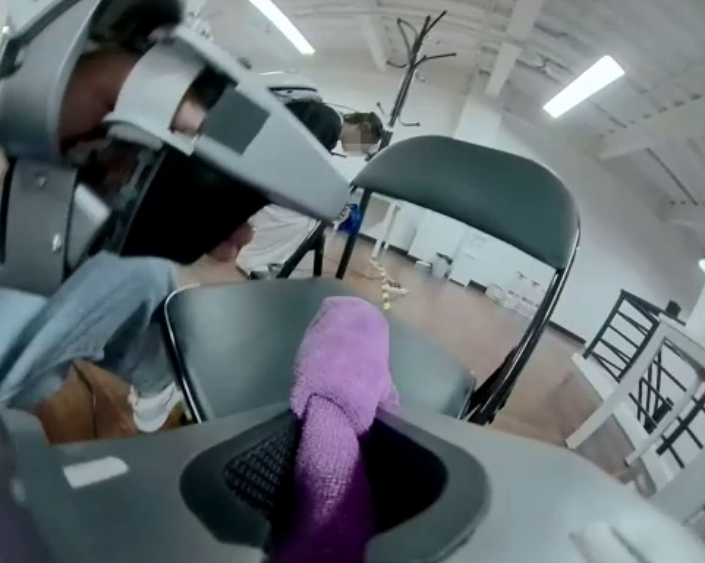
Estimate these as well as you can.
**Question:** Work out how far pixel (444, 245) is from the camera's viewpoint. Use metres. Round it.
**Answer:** 3.0

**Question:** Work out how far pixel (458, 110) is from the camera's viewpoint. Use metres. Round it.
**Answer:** 2.5

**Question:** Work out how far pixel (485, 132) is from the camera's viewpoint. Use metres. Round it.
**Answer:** 2.4

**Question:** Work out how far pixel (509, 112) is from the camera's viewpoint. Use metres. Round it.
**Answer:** 2.3

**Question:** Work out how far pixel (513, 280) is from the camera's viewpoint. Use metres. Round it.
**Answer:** 2.9

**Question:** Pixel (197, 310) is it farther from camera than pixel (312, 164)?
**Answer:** yes

